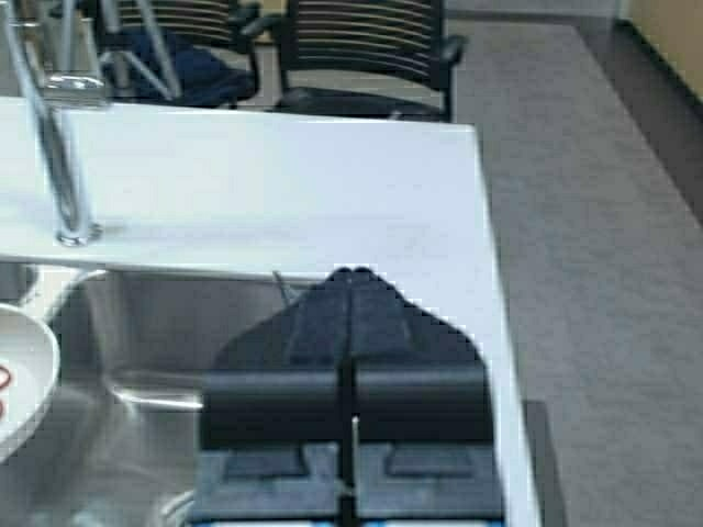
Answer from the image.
Judge whether the spot at 600,58 lies more than 200 cm away from the camera.
A. No
B. Yes
Answer: B
Less than 140 cm between the lens and the spot at 662,351?
A. Yes
B. No
Answer: B
Are the camera and the spot at 121,318 separated by more than 100 cm?
A. Yes
B. No
Answer: B
